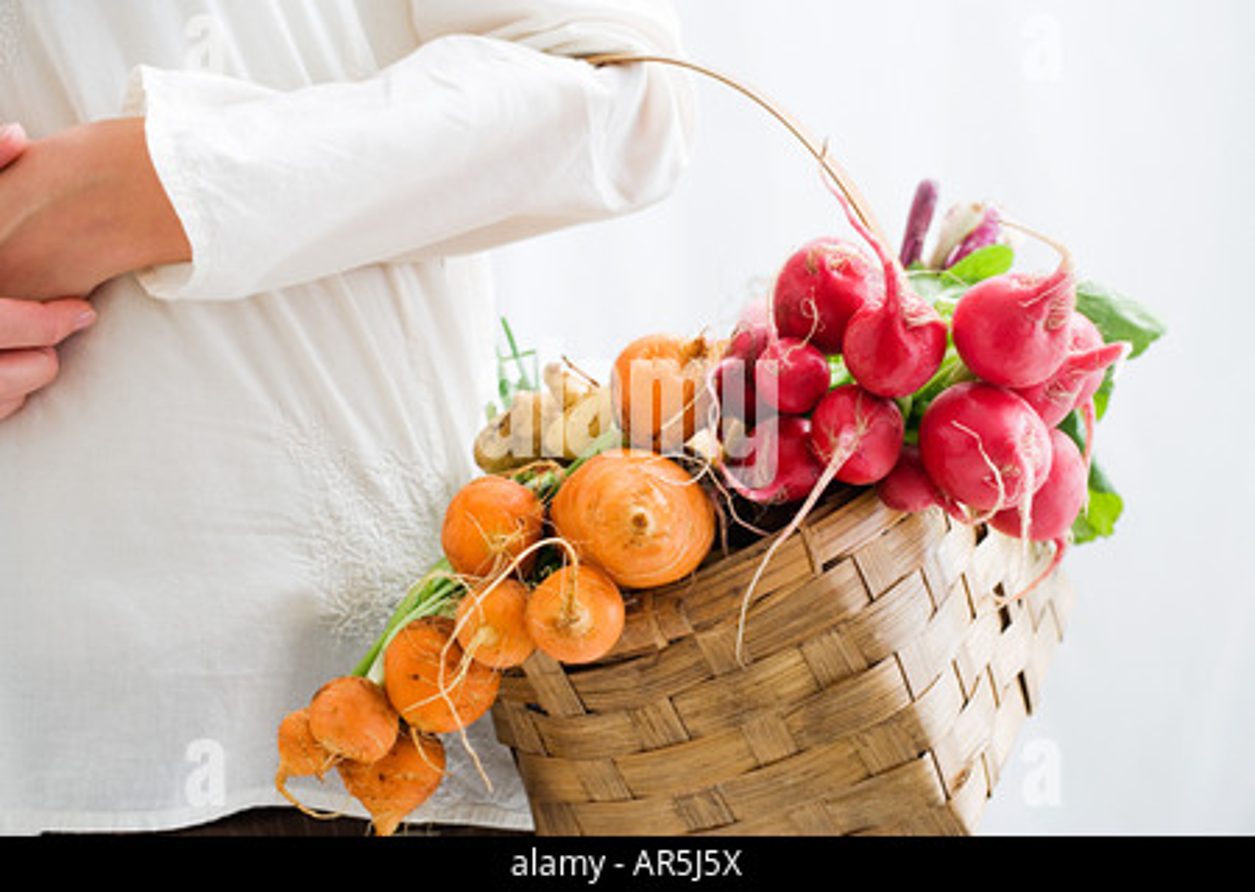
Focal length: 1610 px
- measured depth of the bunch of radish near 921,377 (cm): 65.7
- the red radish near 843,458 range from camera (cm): 64.2
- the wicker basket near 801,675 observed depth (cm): 68.9
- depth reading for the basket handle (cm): 66.6
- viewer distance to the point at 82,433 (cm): 74.0
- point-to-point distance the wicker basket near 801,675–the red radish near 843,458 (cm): 10.5
